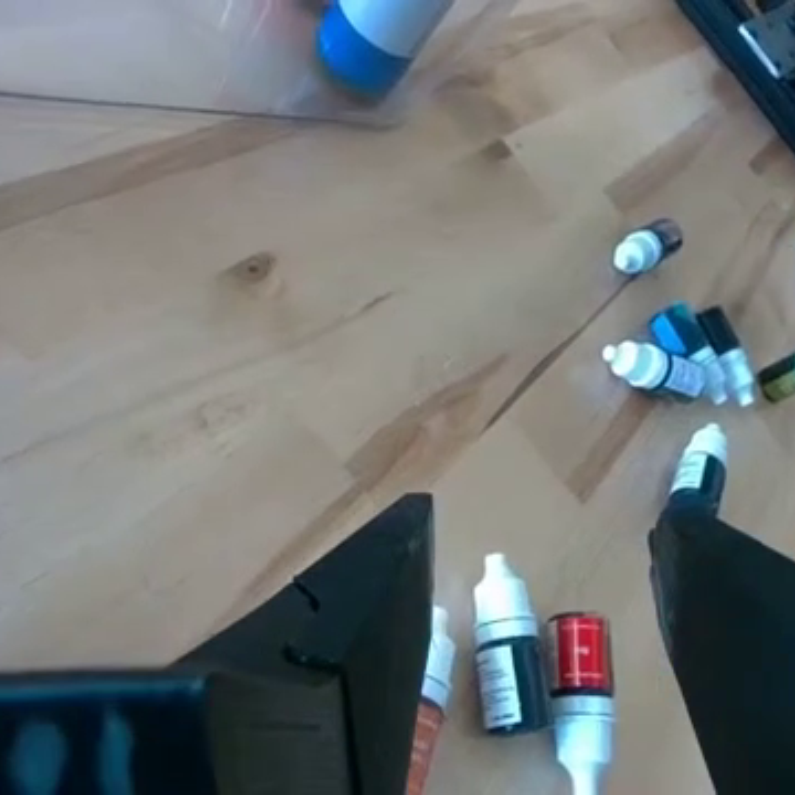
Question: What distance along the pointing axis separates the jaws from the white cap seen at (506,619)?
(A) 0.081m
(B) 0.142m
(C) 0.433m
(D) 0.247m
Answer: A

